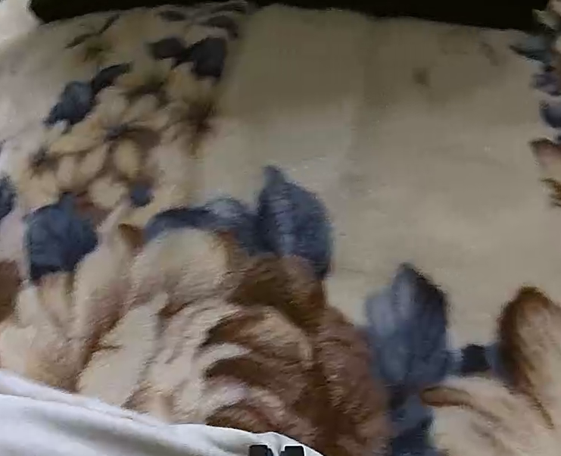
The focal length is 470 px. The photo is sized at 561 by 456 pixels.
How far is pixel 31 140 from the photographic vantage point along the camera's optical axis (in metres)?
0.238

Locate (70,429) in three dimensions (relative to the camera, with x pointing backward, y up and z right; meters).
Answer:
(-0.135, -0.065, -0.073)

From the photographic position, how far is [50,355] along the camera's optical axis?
181 mm

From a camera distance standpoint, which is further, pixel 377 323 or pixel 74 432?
pixel 377 323

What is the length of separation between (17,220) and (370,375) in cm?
18.8

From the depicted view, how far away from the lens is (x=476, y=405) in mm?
152

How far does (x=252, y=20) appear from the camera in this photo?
0.834 feet

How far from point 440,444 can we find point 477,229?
0.290 feet

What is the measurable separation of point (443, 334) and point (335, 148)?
0.308ft

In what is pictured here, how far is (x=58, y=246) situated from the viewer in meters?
0.204

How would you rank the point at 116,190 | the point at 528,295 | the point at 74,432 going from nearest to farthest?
the point at 74,432 → the point at 528,295 → the point at 116,190

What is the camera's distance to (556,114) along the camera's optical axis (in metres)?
0.200

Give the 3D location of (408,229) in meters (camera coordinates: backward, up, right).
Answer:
(-0.187, 0.000, 0.052)

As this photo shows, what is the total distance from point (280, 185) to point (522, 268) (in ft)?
0.355

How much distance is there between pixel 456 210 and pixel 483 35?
0.118 m

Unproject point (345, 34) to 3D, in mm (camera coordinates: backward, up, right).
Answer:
(-240, 109, 35)

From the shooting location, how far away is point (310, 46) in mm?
239

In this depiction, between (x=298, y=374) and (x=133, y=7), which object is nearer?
(x=298, y=374)

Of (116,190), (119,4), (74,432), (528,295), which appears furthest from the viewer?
(119,4)

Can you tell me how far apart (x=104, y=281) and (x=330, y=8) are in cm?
19.4

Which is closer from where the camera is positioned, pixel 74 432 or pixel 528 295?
pixel 74 432

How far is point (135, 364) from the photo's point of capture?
176mm

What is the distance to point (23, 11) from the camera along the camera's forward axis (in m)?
0.310
